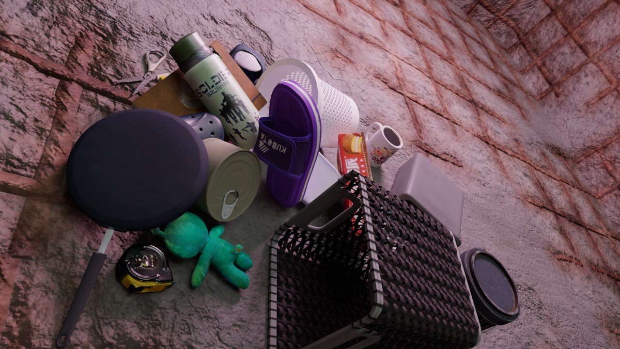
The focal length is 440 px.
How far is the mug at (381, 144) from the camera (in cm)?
119.6
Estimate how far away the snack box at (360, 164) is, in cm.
95.3
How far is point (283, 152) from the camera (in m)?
0.758
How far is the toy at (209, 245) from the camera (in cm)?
71.2
